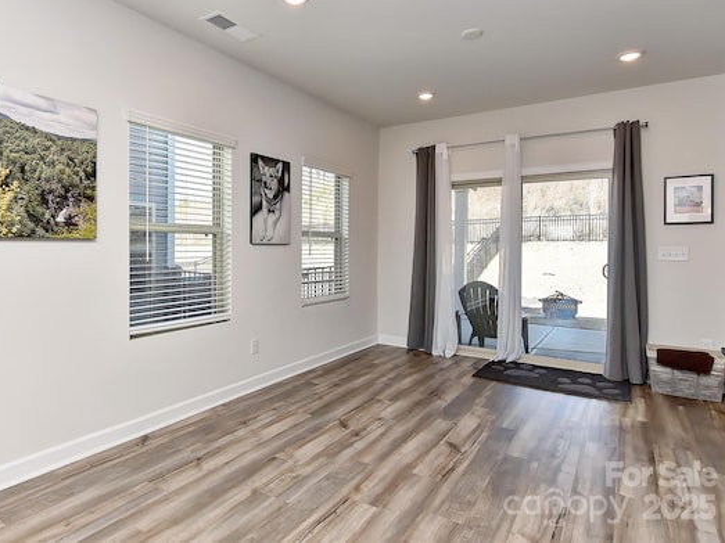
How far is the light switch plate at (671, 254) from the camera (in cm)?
426.6
